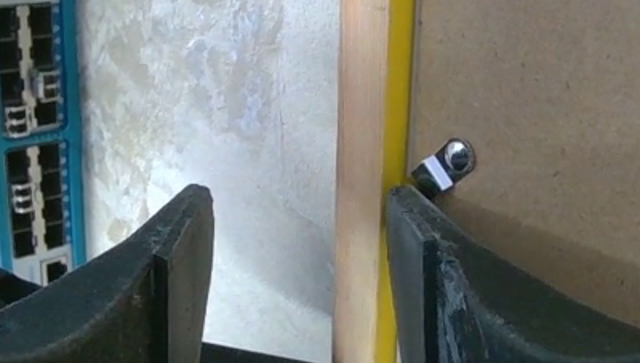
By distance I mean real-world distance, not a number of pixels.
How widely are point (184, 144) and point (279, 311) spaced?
7.1cm

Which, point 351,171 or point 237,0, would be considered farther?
point 237,0

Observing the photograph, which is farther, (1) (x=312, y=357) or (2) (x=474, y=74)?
(1) (x=312, y=357)

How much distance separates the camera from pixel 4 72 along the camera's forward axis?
301 millimetres

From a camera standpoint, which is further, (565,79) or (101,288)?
(565,79)

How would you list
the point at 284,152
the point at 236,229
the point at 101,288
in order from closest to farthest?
the point at 101,288 < the point at 284,152 < the point at 236,229

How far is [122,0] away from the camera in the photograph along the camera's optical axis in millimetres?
269

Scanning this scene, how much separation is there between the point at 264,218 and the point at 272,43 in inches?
2.24

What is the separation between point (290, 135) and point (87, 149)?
0.539 feet

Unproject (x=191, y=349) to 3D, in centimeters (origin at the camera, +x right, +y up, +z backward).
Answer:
(-2.2, -2.9, -12.2)

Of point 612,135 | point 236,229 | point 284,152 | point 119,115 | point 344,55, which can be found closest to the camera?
point 612,135

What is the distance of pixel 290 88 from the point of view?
19.8cm

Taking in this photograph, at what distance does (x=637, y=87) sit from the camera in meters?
0.110

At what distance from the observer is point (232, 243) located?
0.794ft

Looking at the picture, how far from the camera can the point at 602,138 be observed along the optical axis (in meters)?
0.116

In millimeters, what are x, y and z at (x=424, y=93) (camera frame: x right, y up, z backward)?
(21, 18, -143)

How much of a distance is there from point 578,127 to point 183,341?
2.96 inches

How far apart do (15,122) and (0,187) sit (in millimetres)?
34

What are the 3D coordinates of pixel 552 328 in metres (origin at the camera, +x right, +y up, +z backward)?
(0.025, -0.016, -0.076)

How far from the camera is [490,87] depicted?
13.0 centimetres

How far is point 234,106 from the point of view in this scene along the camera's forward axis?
223 millimetres

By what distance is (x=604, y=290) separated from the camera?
12.3cm

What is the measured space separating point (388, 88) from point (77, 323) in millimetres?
86
